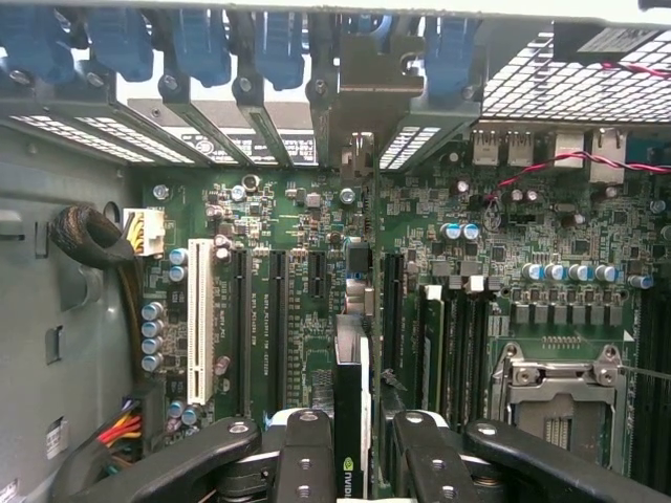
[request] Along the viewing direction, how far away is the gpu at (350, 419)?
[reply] It's about 119 mm away.
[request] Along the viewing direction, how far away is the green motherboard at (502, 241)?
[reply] It's about 224 mm away.
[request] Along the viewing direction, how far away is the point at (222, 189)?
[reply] It's about 221 mm away.
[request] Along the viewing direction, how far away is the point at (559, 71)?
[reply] It's about 132 mm away.
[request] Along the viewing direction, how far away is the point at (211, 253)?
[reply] It's about 216 mm away.
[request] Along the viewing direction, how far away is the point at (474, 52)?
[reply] It's about 108 mm away.
